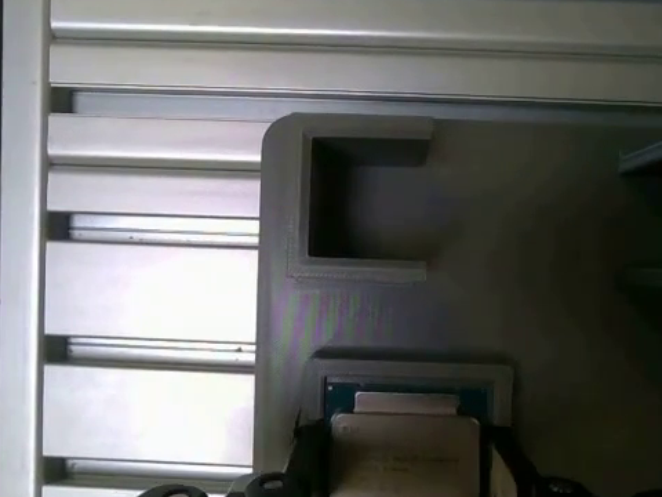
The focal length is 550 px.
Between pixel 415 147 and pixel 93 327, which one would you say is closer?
pixel 415 147

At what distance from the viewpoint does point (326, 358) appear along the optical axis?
0.161 metres

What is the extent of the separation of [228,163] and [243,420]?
0.082m

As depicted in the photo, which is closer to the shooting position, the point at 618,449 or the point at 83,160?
the point at 618,449

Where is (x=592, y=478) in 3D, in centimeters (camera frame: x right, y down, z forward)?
(8.0, 7.1, 15.9)

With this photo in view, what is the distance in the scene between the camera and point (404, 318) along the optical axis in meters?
0.162

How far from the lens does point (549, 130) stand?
0.161 m

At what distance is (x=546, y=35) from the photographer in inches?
6.61

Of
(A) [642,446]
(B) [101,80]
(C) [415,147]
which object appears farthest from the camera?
(B) [101,80]

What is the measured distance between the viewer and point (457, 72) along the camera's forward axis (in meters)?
0.170

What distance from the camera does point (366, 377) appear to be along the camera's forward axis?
0.156 metres

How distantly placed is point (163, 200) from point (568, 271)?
0.417 feet

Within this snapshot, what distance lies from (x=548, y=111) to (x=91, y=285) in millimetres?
154

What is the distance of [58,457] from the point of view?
17.9 cm

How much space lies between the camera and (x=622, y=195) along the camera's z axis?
15.8cm

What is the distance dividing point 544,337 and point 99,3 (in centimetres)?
17.2

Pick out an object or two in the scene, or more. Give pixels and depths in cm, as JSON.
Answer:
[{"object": "cpu", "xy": [404, 478], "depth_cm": 14.9}]

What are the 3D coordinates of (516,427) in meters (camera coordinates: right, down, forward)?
(0.056, 0.054, 0.160)
